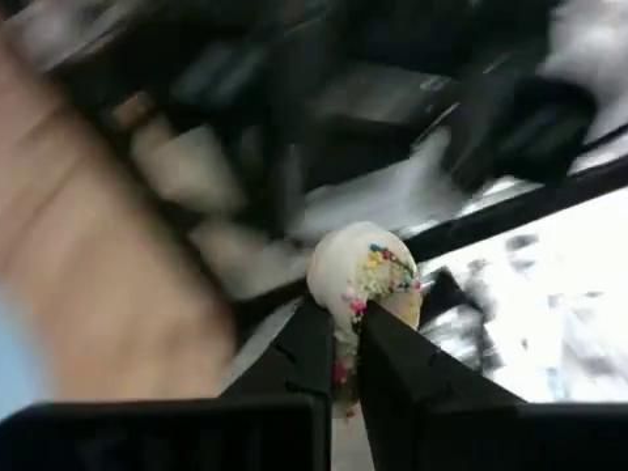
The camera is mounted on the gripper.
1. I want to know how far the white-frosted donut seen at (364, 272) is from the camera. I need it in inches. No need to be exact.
4 in
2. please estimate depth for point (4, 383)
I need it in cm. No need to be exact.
23 cm
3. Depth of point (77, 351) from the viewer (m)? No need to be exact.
0.30 m
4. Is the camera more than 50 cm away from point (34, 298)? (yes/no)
No
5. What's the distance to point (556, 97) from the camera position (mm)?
185 mm
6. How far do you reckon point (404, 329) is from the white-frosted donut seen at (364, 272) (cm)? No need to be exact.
2 cm
